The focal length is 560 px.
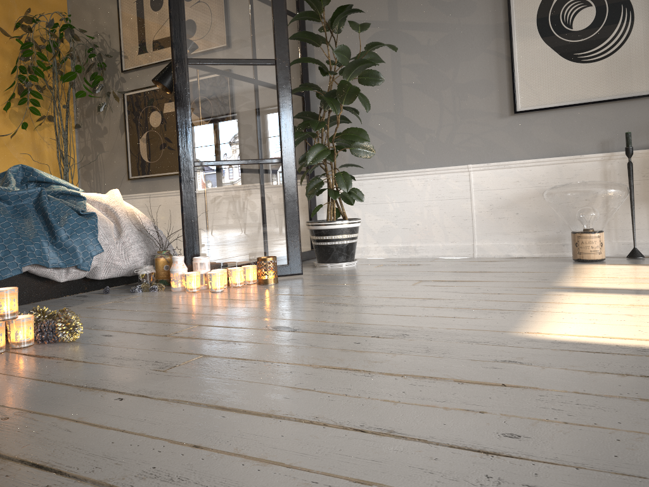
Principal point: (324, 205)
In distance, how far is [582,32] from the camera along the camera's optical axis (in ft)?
10.7

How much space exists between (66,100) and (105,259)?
10.1 feet

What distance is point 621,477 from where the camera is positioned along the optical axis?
779 mm

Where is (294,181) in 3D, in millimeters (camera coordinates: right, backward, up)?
(-169, -3155, 132)

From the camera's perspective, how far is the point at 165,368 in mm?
1472

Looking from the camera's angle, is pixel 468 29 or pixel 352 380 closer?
pixel 352 380

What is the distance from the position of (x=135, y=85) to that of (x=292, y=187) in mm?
2665

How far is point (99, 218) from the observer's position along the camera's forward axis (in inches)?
120

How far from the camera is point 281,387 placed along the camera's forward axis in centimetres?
124

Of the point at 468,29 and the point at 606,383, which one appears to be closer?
the point at 606,383

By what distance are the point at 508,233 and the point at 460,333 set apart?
6.73ft

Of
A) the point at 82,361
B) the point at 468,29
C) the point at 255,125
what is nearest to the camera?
the point at 82,361

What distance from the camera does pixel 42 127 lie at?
17.0 feet

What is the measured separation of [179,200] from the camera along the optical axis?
488 cm

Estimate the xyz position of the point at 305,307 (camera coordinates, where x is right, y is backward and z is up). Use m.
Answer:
(-0.07, -2.22, -0.40)

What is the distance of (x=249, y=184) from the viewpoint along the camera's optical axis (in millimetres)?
3103

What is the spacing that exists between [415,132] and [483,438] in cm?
303

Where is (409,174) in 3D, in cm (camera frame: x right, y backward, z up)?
(58, -383, 21)

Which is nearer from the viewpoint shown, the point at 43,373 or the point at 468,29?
the point at 43,373

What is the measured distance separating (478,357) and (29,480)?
0.99 metres

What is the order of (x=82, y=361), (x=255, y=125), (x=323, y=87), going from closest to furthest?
1. (x=82, y=361)
2. (x=255, y=125)
3. (x=323, y=87)

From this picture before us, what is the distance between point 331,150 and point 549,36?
147 cm

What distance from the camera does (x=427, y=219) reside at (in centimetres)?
379
